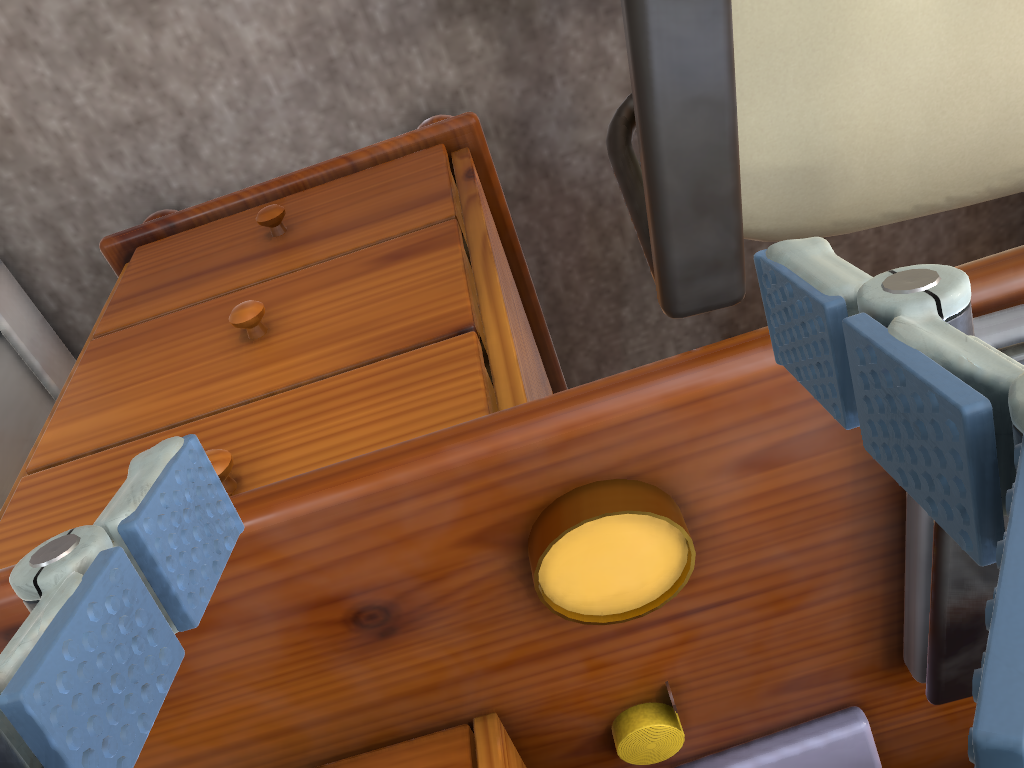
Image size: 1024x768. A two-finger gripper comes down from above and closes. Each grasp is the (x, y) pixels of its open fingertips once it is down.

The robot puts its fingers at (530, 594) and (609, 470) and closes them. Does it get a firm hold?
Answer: Yes

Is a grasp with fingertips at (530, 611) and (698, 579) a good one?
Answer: No

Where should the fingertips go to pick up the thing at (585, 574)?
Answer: [[521, 567], [694, 519]]

